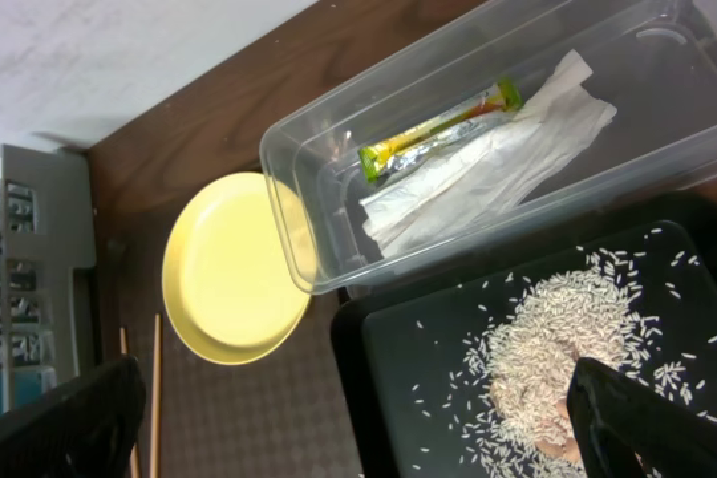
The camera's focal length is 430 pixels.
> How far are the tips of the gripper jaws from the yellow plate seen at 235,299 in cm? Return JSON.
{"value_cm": 35.6}
